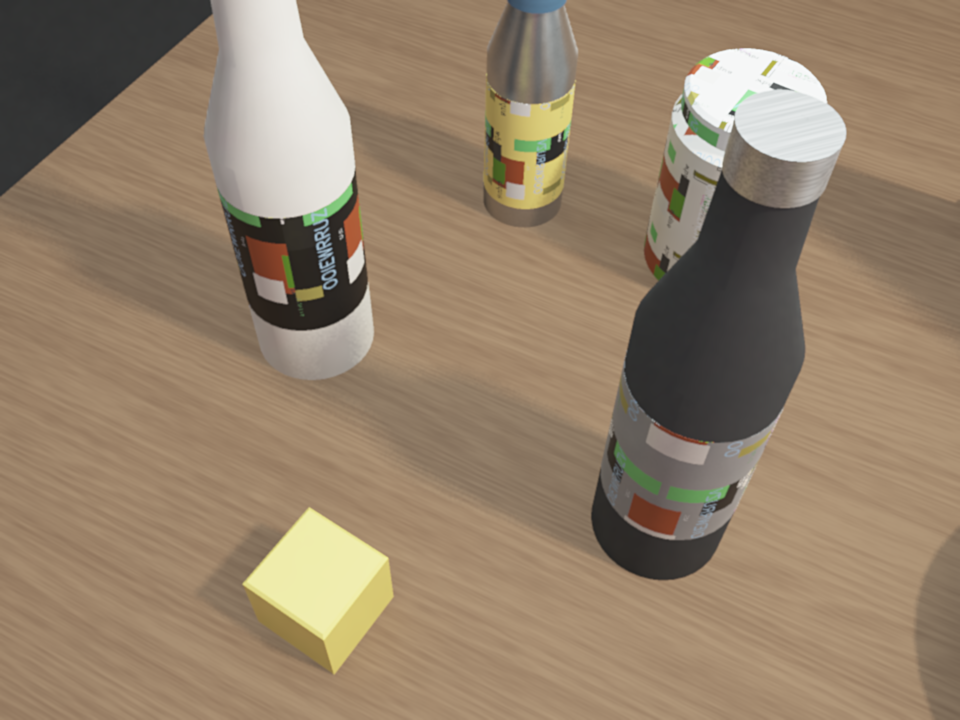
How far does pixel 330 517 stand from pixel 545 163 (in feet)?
0.724

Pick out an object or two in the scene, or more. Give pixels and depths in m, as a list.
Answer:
- bottle (716, 346): 0.313 m

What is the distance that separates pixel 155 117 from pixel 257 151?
0.274 meters

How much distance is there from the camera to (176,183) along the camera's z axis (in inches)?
22.91

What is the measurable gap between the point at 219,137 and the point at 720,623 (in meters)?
0.291

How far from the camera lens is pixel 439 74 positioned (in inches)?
25.51

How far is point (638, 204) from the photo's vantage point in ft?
1.894

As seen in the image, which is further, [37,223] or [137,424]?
[37,223]

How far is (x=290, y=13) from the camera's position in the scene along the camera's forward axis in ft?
1.168

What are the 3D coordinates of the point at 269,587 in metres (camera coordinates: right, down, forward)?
(-0.083, 0.090, 0.386)

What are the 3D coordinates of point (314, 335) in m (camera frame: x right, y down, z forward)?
(-0.079, -0.012, 0.469)

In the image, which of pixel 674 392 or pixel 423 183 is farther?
pixel 423 183

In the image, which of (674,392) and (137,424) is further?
(137,424)

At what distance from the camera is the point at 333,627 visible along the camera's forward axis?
14.88 inches

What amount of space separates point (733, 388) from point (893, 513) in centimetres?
18.6

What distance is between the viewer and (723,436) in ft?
1.114

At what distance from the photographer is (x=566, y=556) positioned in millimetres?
441

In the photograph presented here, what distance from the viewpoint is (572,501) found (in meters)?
0.458
